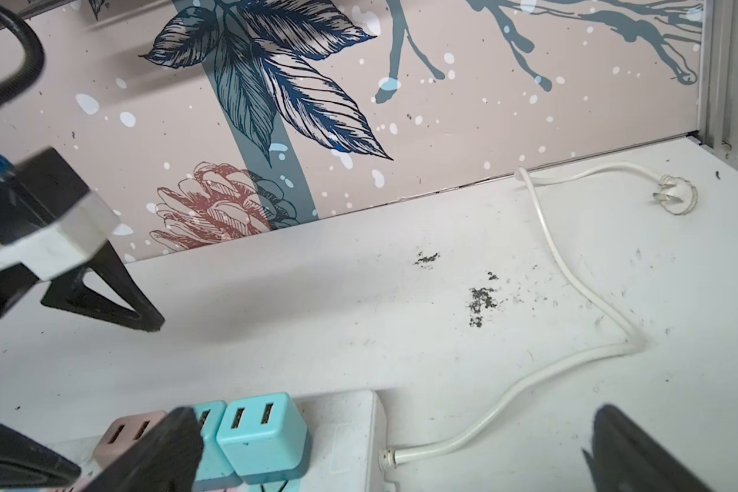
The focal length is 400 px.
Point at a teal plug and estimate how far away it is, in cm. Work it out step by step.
Pixel: (215, 477)
Edges: (202, 404), (217, 489)
Apparent size = √((217 − 202)² + (489 − 404)²) = 86 px
Real size ≈ 5.1 cm
Distance from the camera = focal length × real size / apparent size = 400 × 5.1 / 86 = 23.7 cm
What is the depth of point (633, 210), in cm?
40.7
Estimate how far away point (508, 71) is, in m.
0.53
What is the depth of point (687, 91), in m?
0.51
